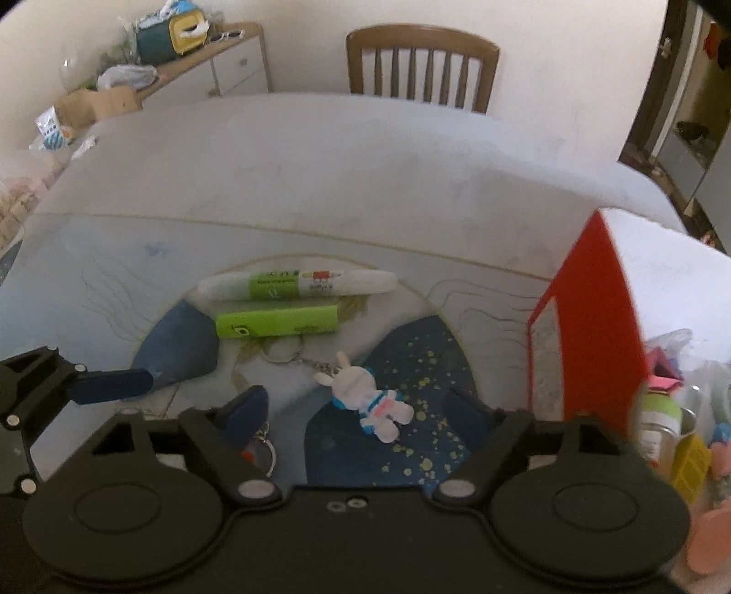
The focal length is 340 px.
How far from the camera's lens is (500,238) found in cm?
27.0

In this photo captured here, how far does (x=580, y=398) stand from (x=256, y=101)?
1.823 feet

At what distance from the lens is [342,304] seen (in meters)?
0.24

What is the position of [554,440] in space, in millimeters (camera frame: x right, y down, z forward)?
(53, 34, 76)

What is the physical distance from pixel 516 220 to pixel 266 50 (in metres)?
1.12

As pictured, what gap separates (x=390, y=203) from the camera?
29.5cm

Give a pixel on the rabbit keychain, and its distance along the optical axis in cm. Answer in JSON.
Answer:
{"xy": [366, 398], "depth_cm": 18.4}

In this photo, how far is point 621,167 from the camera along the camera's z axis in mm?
352

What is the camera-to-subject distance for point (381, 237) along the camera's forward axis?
27.1cm

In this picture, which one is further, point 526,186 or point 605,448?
point 526,186

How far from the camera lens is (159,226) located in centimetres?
29.5

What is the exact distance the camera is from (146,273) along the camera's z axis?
262mm

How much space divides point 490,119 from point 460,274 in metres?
0.30

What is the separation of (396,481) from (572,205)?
320 millimetres

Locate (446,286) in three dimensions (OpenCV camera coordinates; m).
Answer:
(0.064, -0.020, 0.244)

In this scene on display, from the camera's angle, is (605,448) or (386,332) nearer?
(605,448)

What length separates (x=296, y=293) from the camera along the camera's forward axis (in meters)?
0.23

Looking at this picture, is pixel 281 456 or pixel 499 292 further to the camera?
pixel 499 292
